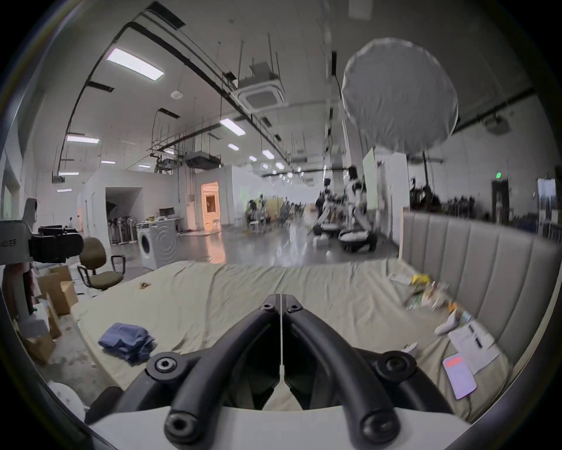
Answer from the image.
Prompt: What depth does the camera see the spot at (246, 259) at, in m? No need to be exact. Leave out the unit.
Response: 3.15

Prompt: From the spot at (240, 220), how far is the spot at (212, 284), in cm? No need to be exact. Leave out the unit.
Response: 689

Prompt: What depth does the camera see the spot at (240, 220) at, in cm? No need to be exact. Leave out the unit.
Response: 762

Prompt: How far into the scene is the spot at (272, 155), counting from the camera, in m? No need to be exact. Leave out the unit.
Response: 7.80

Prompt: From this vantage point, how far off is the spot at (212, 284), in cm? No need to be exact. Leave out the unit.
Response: 92

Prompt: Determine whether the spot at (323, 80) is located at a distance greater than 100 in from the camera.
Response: Yes.

